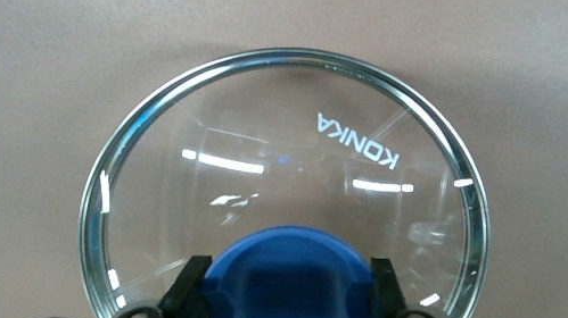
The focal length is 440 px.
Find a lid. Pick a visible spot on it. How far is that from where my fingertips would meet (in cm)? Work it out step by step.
Where the fingertips would meet: pixel (290, 296), depth ≈ 16.4 cm
Lid: pixel (264, 139), depth ≈ 23.1 cm
Forward = object depth − fingertip depth = 23.1 − 16.4 = 6.7 cm
Right of the fingertips ≈ -1.7 cm
Down from the fingertips ≈ -5.7 cm
Total distance = √(forward² + right² + down²) = √(6.7² + (-1.7)² + (-5.7)²) = 9.0 cm
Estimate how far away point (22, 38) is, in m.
0.229
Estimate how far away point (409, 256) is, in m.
0.237
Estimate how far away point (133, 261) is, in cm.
25.4
